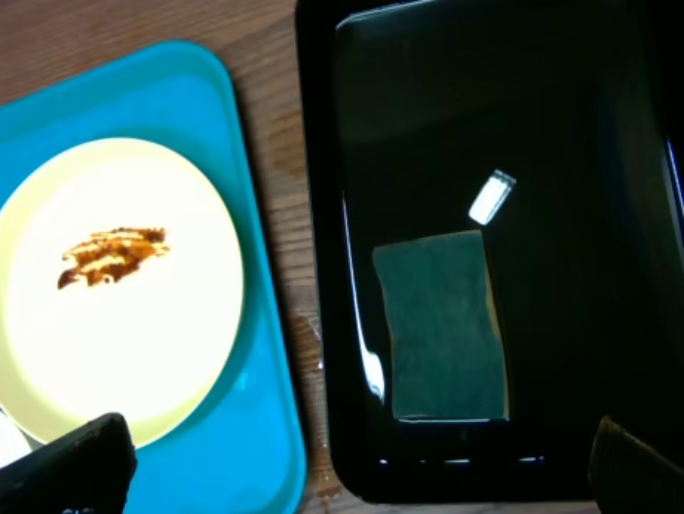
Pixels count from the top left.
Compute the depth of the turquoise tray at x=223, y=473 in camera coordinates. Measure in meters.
It's about 0.274 meters away.
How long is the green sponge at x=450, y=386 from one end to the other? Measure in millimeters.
94 millimeters.
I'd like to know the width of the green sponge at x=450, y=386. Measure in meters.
Close to 0.056 meters.
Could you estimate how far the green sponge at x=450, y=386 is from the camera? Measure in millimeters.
About 247 millimeters from the camera.
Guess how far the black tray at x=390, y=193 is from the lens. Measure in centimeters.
Looks like 26.9 centimeters.
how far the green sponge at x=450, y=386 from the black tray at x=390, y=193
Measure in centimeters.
Close to 10.8 centimeters.
